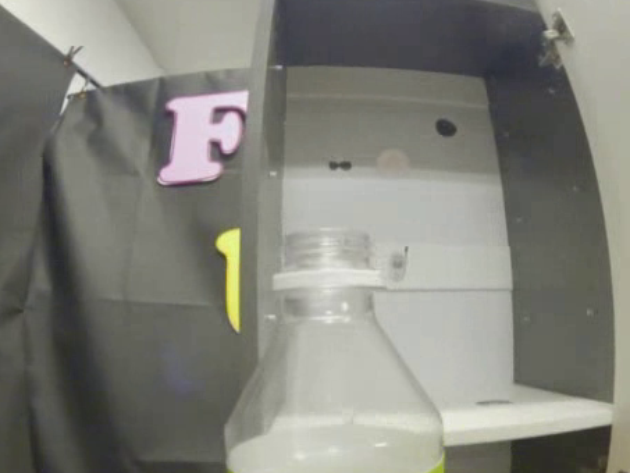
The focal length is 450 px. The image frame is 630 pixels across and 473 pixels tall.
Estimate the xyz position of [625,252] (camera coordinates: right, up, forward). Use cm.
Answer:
(31.9, -0.5, 38.0)

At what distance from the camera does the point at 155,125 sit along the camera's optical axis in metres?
1.287

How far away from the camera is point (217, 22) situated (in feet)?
9.000

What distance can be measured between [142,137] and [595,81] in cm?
119.6

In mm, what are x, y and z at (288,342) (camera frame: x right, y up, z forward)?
(-7, -33, 120)

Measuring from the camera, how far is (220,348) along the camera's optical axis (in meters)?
0.981

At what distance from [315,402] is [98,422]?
41.88 inches

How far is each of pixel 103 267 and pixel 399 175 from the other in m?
0.789

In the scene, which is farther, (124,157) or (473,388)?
(124,157)

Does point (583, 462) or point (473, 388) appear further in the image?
point (473, 388)

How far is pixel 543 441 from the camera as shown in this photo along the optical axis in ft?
1.618

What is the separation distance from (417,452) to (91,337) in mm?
1078

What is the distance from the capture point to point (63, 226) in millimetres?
1089

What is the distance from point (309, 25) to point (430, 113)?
11.57 inches

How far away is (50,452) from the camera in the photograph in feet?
2.752

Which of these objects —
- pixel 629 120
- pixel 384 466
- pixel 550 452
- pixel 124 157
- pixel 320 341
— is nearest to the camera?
pixel 384 466

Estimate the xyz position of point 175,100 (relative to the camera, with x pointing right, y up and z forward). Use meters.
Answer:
(-0.447, 0.513, 1.344)

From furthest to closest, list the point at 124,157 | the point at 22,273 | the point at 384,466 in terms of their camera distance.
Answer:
the point at 124,157 → the point at 22,273 → the point at 384,466

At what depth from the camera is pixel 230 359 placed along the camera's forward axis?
96.9 cm

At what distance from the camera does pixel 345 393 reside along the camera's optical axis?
10.7cm

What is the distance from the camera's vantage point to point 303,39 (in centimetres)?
69.5

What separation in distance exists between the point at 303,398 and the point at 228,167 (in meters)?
1.185

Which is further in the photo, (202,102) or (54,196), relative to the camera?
(202,102)
